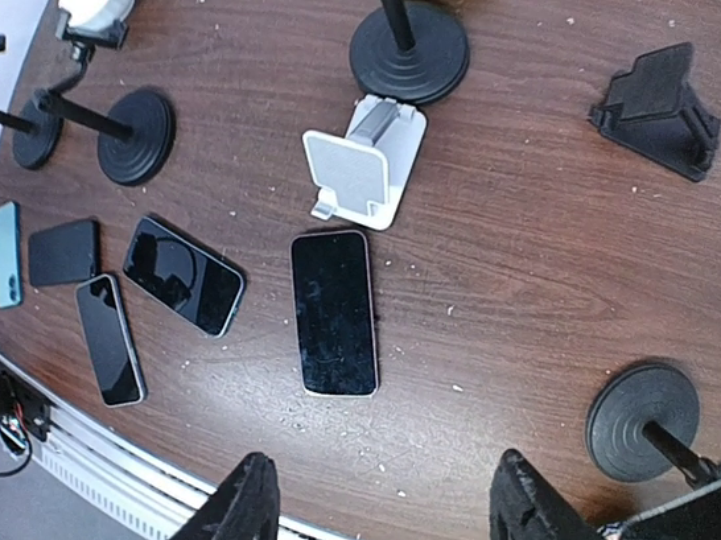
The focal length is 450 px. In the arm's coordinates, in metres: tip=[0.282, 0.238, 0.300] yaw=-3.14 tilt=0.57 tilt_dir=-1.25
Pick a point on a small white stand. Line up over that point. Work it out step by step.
Small white stand: at (361, 170)
Spot straight below the gripper: (448, 340)
Offset right in the picture ≈ -0.054 m
Offset up in the picture ≈ 0.129 m
Picture right, in the arm's axes = (cos(yaw), sin(yaw)) = (cos(-3.14), sin(-3.14)) = (-1.000, -0.002)
Picture up, in the arm's axes = (-sin(yaw), cos(yaw)) = (0.002, -1.000)
Move = offset right × picture right + offset up × picture up = -0.054 × (-1.000, -0.002) + 0.129 × (0.002, -1.000) = (0.054, -0.129) m
Goal = tip + move = (0.282, 0.238) + (0.054, -0.129) = (0.336, 0.109) m
Length of the move = √(0.054² + (-0.129)²) = 0.140 m
Lined up already (within 0.02 m)? 0.140 ≥ 0.02, so no
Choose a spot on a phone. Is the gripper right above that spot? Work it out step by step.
Phone: at (332, 277)
Spot straight below the gripper: (448, 340)
Offset right in the picture ≈ -0.098 m
Offset up in the picture ≈ 0.055 m
Picture right, in the arm's axes = (cos(yaw), sin(yaw)) = (cos(-3.14), sin(-3.14)) = (-1.000, -0.002)
Picture up, in the arm's axes = (-sin(yaw), cos(yaw)) = (0.002, -1.000)
Move = offset right × picture right + offset up × picture up = -0.098 × (-1.000, -0.002) + 0.055 × (0.002, -1.000) = (0.098, -0.055) m
Goal = tip + move = (0.282, 0.238) + (0.098, -0.055) = (0.380, 0.183) m
Length of the move = √(0.098² + (-0.055)²) = 0.112 m
Lined up (within 0.02 m)? 0.112 ≥ 0.02, so no
